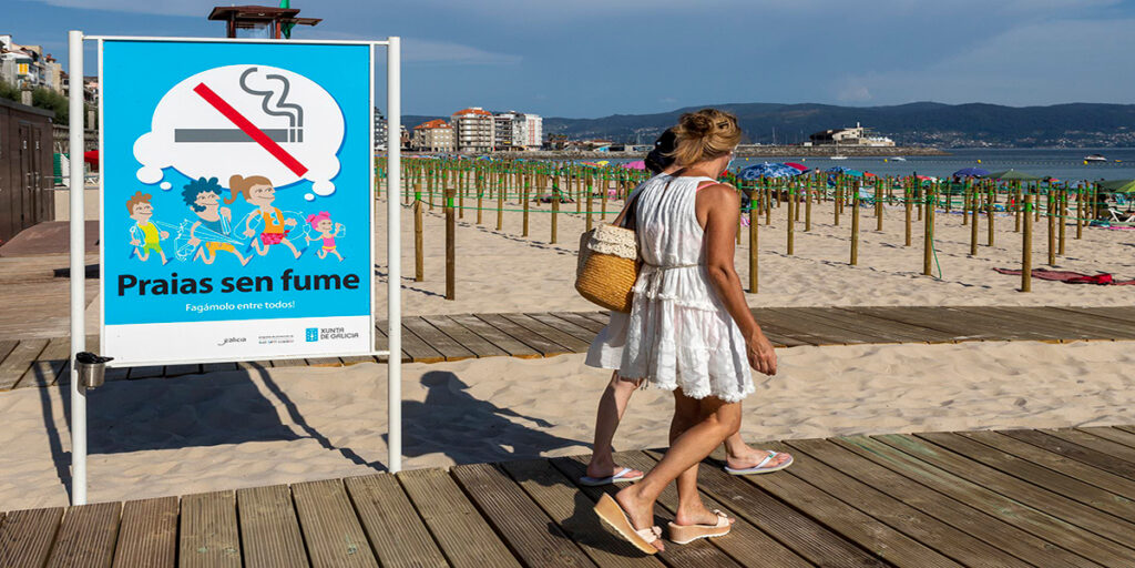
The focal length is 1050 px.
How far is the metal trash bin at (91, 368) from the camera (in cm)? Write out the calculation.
Edges: (86, 351), (86, 390)
True size ≈ 12.0 cm
Size in pixels = 390 - 351 = 39 px
Depth = focal length · true size / size in pixels = 1050 · 12.0 / 39 = 323.1 cm
